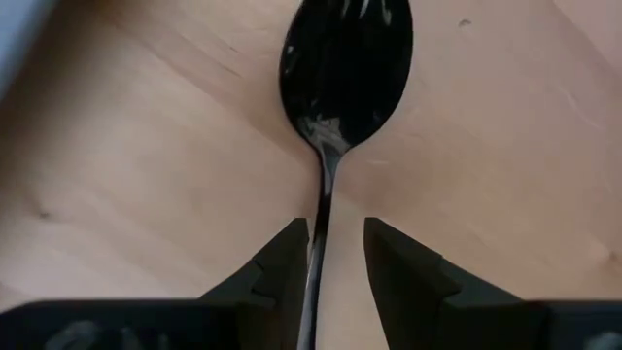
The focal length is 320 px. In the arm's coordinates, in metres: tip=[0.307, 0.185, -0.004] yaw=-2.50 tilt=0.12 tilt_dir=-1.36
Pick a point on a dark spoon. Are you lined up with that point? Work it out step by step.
Dark spoon: at (342, 72)
Where the gripper would land: (340, 224)
Gap right in the picture ≈ -0.002 m
Gap up in the picture ≈ 0.051 m
Picture right, in the arm's axes = (cos(yaw), sin(yaw)) = (cos(-2.50), sin(-2.50)) = (-0.801, -0.598)
Picture up, in the arm's axes = (-sin(yaw), cos(yaw)) = (0.598, -0.801)
Move = gap right × picture right + gap up × picture up = -0.002 × (-0.801, -0.598) + 0.051 × (0.598, -0.801) = (0.032, -0.040) m
New position = tip + move = (0.307, 0.185) + (0.032, -0.040) = (0.339, 0.145) m
Distance to move = √(0.032² + (-0.040)²) = 0.051 m
Lined up (within 0.02 m)? 0.051 ≥ 0.02, so no
